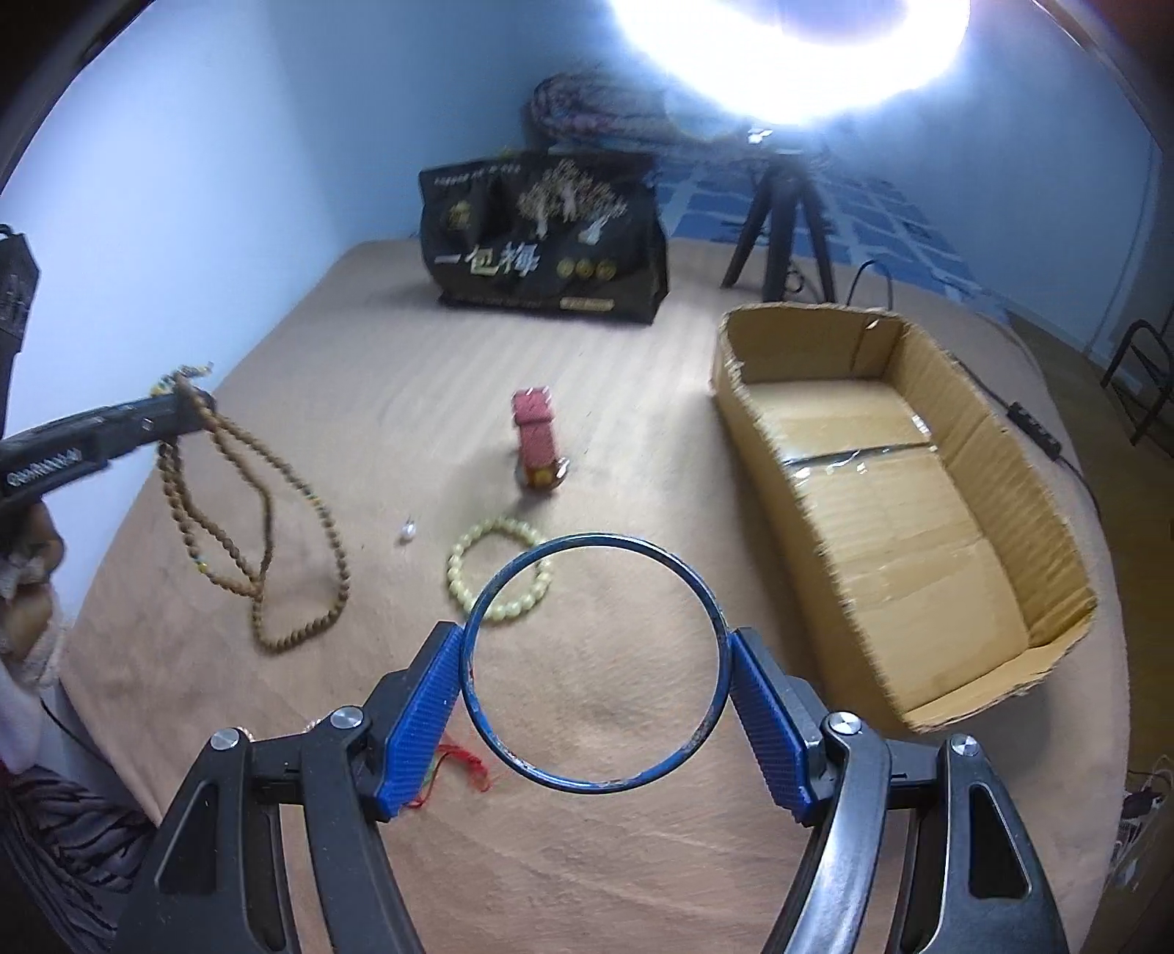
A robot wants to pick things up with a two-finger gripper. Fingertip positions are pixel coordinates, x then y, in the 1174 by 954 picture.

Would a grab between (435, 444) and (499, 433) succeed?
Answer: No

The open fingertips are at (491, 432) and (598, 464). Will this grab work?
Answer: Yes

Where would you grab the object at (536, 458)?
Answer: [[506, 458], [577, 446]]

